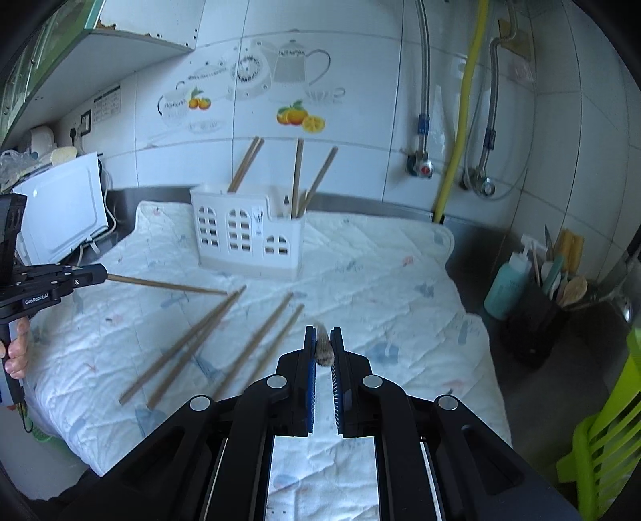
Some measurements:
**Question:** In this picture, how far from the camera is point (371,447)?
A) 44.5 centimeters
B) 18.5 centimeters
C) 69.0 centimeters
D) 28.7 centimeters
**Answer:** B)

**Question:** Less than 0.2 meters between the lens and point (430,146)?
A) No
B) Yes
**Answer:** A)

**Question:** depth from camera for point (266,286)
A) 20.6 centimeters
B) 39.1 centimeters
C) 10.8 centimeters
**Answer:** B)

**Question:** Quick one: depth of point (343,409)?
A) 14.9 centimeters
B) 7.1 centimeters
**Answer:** B)

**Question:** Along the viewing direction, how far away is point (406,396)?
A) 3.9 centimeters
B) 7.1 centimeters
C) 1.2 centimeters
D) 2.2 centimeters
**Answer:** B)

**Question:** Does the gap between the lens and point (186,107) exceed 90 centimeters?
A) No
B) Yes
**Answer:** A)

